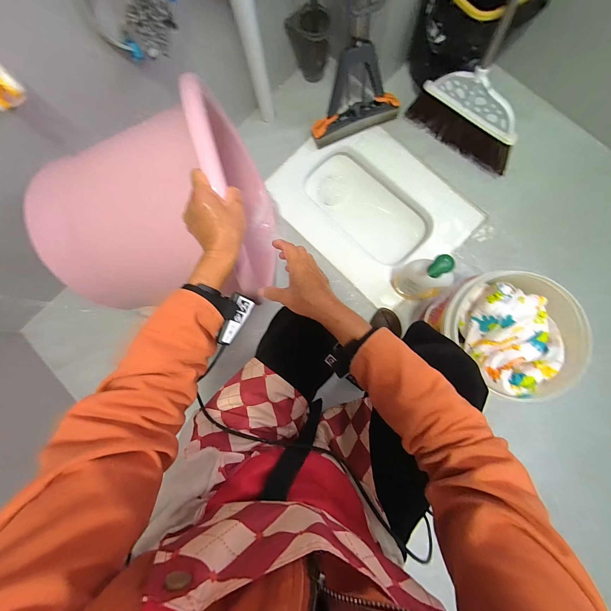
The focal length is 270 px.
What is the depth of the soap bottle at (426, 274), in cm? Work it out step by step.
Opposite edges: (390, 282), (455, 267)
Real size ~ 17.4 cm
Size in the image = sqrt((455 - 390)**2 + (282 - 267)**2) = 67 px
Depth = focal length * real size / size in the image = 270 * 17.4 / 67 = 70.1 cm
